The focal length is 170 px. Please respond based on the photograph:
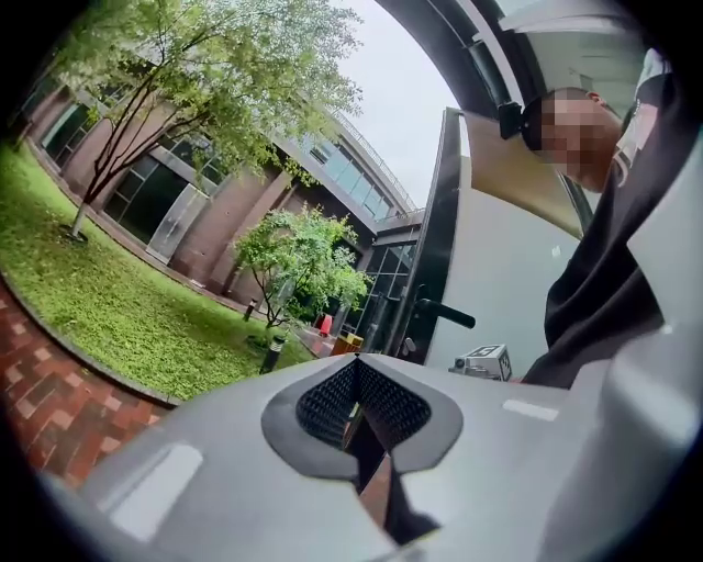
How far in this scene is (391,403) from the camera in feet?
0.237

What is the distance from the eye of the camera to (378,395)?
82 mm

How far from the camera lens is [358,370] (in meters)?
0.096

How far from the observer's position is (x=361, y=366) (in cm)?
9.4

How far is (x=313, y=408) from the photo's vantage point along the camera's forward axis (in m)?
0.067

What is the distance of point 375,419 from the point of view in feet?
0.264

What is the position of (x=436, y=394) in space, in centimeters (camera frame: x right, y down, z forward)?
(3.6, 4.9, 5.8)

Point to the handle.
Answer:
[447,313]

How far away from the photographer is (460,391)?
55 mm

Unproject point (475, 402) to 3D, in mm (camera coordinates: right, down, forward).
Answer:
(48, 48, 47)

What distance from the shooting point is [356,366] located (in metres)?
0.096
